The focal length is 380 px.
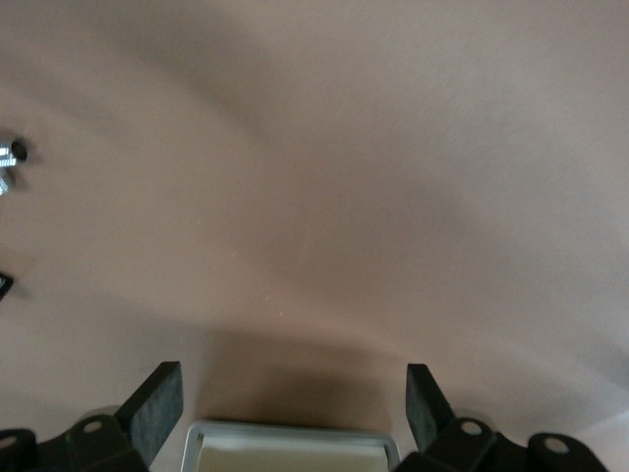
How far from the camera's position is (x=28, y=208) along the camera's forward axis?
0.968 feet

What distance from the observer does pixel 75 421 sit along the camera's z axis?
0.48 m

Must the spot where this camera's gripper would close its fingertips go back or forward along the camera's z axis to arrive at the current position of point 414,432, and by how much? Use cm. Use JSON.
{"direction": "back", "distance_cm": 2.6}

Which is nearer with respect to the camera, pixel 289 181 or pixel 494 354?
pixel 289 181

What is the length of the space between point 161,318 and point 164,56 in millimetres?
245

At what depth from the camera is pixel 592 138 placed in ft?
0.92

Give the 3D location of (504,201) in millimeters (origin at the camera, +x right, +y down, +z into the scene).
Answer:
(153, -32, 310)

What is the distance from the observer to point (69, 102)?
0.25 metres

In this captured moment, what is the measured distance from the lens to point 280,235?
1.053 feet

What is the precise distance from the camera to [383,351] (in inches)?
16.65

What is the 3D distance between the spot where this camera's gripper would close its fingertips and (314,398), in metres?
0.34

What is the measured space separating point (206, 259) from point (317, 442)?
0.33 m

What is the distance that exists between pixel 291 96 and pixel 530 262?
0.26 meters

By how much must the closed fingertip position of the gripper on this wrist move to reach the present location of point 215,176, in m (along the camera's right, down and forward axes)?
(-0.066, -0.110, 0.122)

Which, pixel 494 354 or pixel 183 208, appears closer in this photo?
pixel 183 208

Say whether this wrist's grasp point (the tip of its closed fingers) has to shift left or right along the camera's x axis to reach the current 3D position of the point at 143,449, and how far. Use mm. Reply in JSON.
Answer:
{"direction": "left", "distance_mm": 46}

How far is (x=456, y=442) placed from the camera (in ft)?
0.32

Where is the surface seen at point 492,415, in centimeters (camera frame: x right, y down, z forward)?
(24.2, 24.2, 52.1)

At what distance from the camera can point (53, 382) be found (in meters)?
0.43

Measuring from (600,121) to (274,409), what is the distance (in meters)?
0.45

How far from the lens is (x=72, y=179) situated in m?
0.28

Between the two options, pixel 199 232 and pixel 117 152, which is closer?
pixel 117 152

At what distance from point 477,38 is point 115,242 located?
30.9cm

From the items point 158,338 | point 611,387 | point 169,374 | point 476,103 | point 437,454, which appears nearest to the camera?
point 437,454

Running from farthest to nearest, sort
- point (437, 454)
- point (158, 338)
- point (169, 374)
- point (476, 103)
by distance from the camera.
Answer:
point (158, 338)
point (476, 103)
point (169, 374)
point (437, 454)

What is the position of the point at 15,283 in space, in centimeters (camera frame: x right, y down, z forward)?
(-27.3, 3.9, 34.0)

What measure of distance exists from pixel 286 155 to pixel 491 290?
9.55 inches
